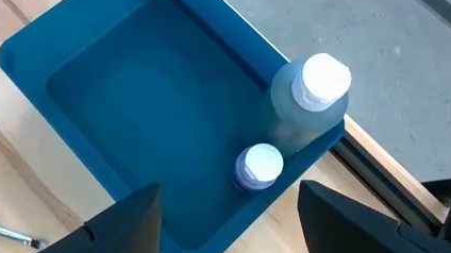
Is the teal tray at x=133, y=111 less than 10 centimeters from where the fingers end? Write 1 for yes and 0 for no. 0
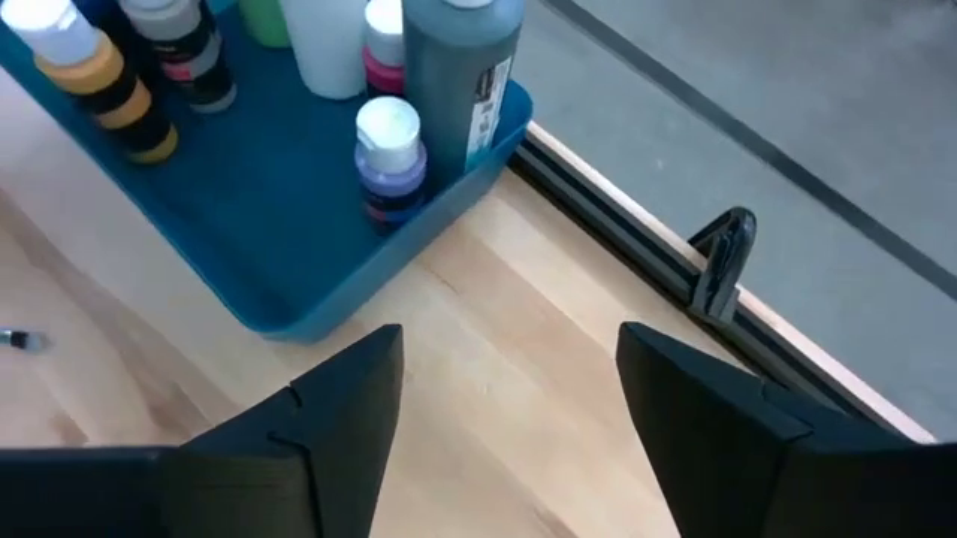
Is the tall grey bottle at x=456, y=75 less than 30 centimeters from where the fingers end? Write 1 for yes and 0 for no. 1
